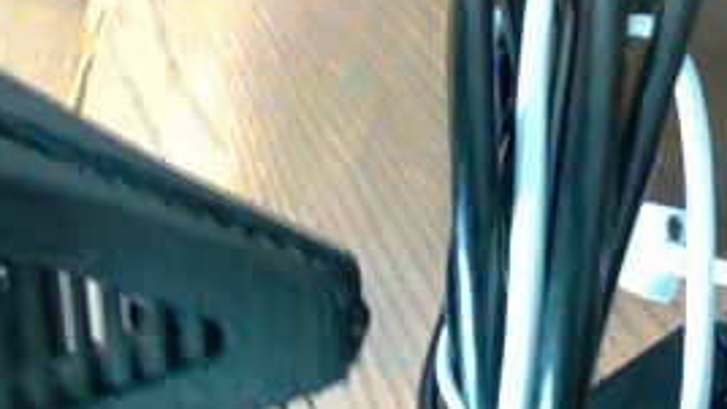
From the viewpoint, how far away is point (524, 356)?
7.7 cm

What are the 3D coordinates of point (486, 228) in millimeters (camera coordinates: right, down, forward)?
(12, 2, 83)

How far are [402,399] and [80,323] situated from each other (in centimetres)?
11.0

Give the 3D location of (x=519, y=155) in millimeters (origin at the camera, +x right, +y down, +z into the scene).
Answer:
(15, -5, 84)

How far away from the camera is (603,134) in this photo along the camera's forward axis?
0.083 metres

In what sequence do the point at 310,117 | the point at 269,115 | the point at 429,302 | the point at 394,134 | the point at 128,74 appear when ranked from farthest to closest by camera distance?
1. the point at 128,74
2. the point at 269,115
3. the point at 310,117
4. the point at 394,134
5. the point at 429,302

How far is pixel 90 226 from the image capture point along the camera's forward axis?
0.108 metres

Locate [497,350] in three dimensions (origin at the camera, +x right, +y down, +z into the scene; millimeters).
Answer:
(12, 13, 80)

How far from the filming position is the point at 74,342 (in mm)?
112

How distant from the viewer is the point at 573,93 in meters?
0.086

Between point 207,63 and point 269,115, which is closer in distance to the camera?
point 269,115

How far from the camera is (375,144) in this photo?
246mm

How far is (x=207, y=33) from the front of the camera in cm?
43.5

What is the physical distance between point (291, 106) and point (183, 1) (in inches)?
8.14

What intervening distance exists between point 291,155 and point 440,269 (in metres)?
0.115

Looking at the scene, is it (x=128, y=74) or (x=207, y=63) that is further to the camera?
(x=128, y=74)

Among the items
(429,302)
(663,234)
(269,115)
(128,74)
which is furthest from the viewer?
(128,74)

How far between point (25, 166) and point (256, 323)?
31 millimetres

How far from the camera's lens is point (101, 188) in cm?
10.9

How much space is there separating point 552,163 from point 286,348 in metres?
0.046

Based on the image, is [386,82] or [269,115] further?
[269,115]

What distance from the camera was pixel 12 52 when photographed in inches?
29.59
